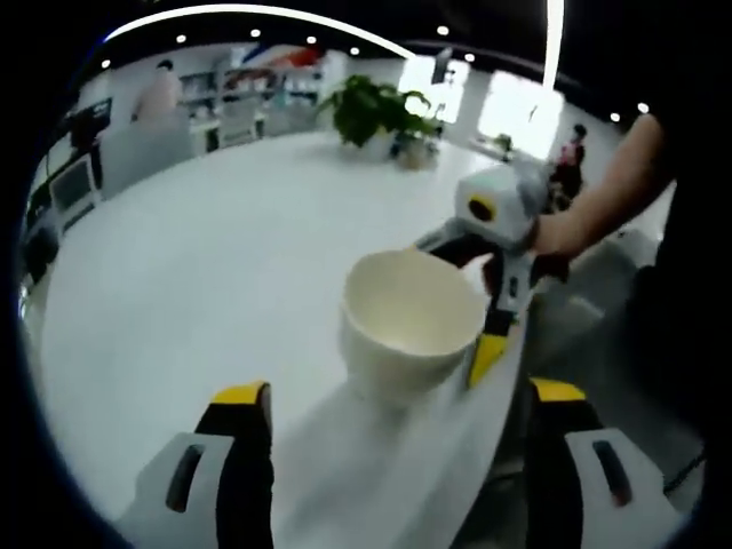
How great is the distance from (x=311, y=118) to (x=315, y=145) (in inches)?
87.83

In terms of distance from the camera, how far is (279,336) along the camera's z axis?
215mm

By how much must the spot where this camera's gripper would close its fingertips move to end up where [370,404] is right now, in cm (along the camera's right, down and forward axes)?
(-1.6, 5.2, 6.1)

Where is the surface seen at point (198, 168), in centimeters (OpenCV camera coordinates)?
(-64.9, -37.9, 55.5)

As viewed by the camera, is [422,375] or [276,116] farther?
[276,116]

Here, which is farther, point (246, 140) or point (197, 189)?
point (246, 140)

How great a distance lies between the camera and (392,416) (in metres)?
0.18

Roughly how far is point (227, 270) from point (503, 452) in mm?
372

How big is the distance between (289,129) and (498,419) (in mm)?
3116

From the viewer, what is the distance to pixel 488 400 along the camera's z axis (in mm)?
202

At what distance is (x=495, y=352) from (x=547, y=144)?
5553 mm

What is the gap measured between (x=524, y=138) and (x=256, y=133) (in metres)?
4.88

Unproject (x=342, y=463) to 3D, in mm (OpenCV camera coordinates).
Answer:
(-37, 136, 142)

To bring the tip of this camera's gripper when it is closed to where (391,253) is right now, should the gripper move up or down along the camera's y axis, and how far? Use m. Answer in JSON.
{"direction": "up", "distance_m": 0.067}

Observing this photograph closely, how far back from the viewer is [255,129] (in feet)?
6.75

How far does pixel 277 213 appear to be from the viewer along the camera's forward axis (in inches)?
15.27

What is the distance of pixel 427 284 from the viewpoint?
0.14 m

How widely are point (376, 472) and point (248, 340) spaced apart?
0.546 feet

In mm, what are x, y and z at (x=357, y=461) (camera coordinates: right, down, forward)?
(-26, 135, 146)

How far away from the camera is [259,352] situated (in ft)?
0.65

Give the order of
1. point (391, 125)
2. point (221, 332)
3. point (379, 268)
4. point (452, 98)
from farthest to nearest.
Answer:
1. point (452, 98)
2. point (391, 125)
3. point (221, 332)
4. point (379, 268)

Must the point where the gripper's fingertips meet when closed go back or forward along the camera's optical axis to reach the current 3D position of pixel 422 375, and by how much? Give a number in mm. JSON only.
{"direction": "back", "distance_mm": 20}

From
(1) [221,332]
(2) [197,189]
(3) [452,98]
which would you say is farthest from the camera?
(3) [452,98]

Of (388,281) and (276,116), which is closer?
(388,281)

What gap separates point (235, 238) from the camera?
0.31 m

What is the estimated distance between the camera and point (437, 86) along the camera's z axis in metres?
1.66

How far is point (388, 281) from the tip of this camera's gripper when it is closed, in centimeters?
5.2
